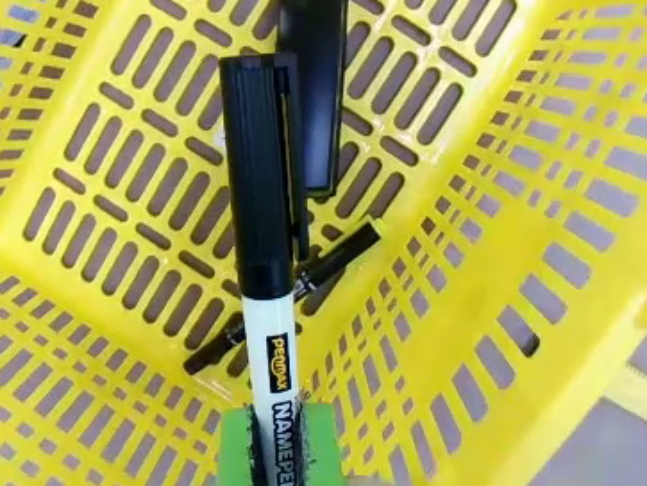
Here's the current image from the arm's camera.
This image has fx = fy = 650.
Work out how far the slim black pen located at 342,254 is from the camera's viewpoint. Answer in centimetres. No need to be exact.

32cm

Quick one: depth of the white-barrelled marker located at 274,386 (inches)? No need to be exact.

5in

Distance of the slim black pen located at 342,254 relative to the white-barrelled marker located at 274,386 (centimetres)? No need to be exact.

18cm

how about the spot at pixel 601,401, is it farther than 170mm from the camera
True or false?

True

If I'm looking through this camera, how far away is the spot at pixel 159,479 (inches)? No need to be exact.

11in

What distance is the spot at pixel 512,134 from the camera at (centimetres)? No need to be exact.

27cm

